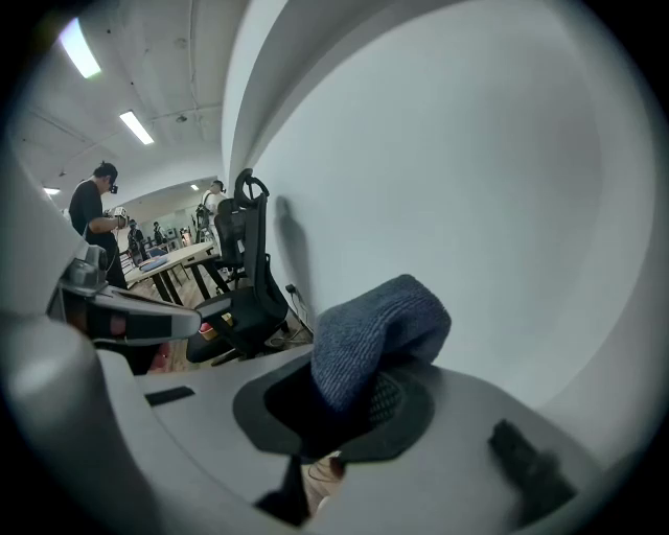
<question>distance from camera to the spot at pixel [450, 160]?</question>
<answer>About 18.8 centimetres</answer>
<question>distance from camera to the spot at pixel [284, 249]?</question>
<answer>About 96.2 centimetres</answer>
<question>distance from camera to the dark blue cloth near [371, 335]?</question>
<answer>About 6.1 centimetres</answer>
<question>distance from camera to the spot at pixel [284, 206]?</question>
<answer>About 75.8 centimetres</answer>
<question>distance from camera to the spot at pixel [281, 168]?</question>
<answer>About 66.7 centimetres</answer>
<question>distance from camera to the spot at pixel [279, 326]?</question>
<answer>About 115.0 centimetres</answer>
